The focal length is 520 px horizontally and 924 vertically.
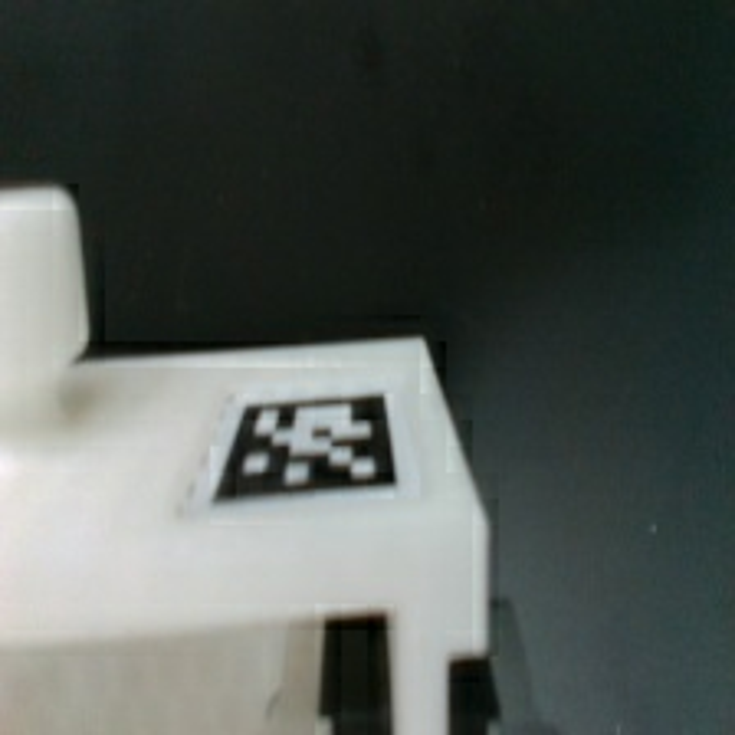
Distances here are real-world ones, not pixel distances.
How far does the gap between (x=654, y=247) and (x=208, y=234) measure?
86 millimetres

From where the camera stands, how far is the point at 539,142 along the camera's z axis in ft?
0.321

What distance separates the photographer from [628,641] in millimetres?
115

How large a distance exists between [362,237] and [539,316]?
36mm

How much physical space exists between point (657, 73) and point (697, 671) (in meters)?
0.075

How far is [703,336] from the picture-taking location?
4.22 inches

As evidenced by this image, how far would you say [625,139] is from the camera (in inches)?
3.92

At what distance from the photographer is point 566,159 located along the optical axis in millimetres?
99

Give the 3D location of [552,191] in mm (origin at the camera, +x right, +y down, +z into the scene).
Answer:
(34, -18, 99)

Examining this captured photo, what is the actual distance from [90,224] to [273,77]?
0.036m

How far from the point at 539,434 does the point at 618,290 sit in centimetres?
2.2

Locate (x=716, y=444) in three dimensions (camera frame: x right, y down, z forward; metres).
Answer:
(0.073, 0.010, 0.111)

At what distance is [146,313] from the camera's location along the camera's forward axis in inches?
3.73

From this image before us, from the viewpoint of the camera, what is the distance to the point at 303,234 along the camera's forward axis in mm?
96

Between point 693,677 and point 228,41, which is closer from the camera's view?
point 228,41

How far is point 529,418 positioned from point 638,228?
0.030m

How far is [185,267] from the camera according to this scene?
0.095 metres

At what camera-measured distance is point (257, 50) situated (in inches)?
3.57

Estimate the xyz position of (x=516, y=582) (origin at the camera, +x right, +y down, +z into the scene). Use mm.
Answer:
(31, 26, 110)
